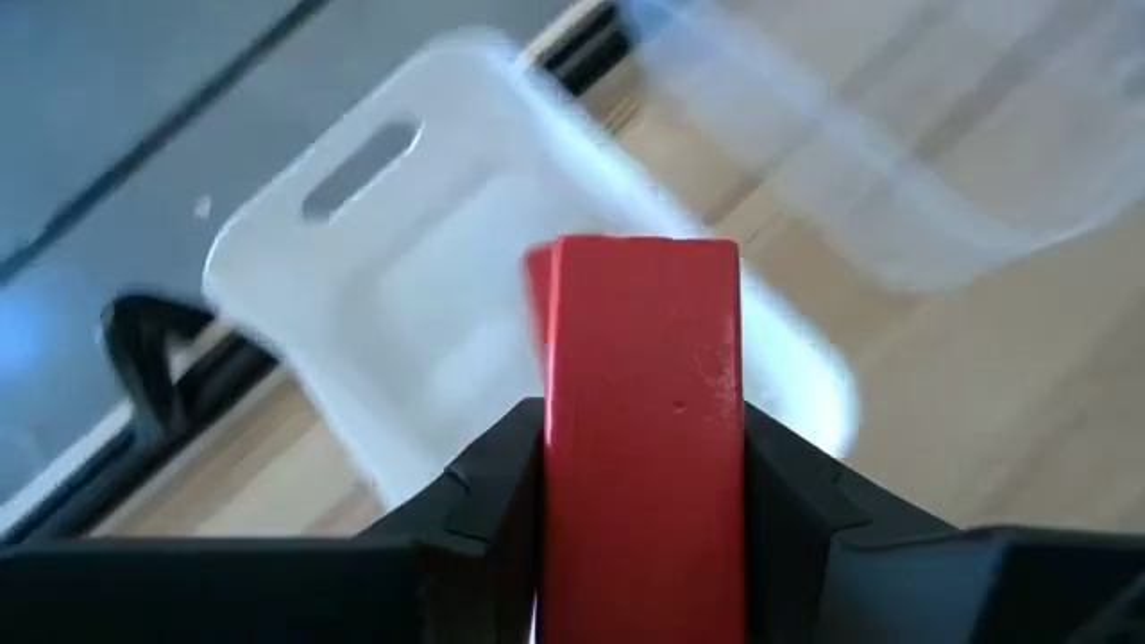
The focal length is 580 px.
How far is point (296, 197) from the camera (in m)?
0.22
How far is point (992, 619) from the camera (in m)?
0.04
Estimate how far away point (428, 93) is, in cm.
22.1
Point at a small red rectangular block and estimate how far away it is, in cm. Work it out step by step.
Location: (646, 582)
Endpoints: (546, 440), (743, 440)
Apparent span = 743 - 546 = 197 px
True span: about 2.8 cm
Depth = focal length * true span / apparent span = 580 * 2.8 / 197 = 8.2 cm
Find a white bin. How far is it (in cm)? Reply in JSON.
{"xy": [376, 292], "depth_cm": 28.0}
